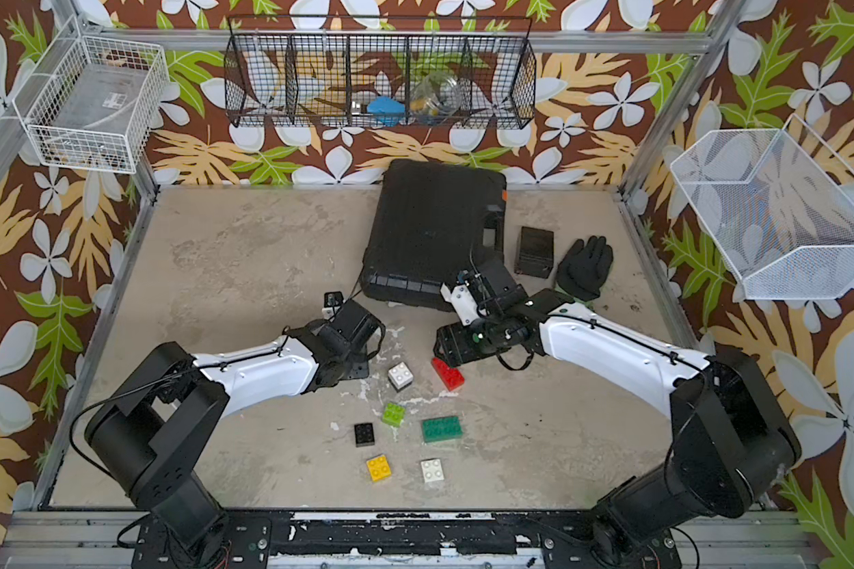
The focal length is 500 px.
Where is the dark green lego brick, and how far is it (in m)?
(439, 428), 0.855 m
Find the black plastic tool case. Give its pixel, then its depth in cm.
(435, 224), 106.6 cm
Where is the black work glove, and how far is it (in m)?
(581, 273), 1.057 m
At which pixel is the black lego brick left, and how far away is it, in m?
(364, 432), 0.844 m
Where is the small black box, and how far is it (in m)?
(535, 258), 1.046 m
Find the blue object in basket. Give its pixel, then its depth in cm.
(387, 111), 94.9 cm
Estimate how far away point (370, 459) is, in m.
0.821
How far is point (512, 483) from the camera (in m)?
0.815
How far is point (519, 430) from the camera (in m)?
0.868
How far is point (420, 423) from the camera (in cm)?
87.0
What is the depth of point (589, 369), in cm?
57.9
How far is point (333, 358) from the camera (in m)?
0.666
